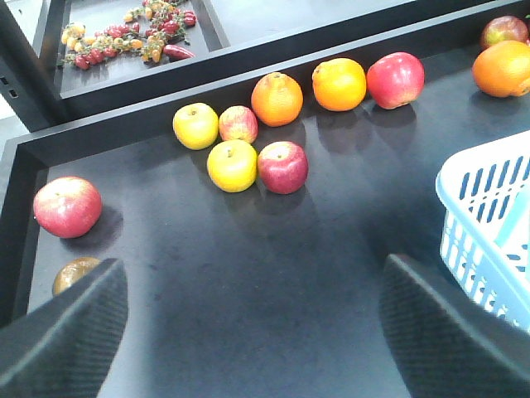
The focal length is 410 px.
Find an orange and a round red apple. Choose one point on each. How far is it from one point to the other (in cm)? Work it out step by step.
Orange: at (277, 99), depth ≈ 70.6 cm
Round red apple: at (67, 205), depth ≈ 60.0 cm
Offset in the image plane ≈ 35.5 cm
Depth offset = 70.6 − 60.0 = 10.6 cm
Straight-line distance = √(offset in the image plane² + depth offset²) = √(35.5² + 10.6²) = 37.0 cm
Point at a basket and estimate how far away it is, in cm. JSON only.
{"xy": [483, 182], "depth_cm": 46.8}
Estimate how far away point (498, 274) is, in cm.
39.1
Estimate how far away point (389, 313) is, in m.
0.12
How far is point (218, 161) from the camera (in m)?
0.63
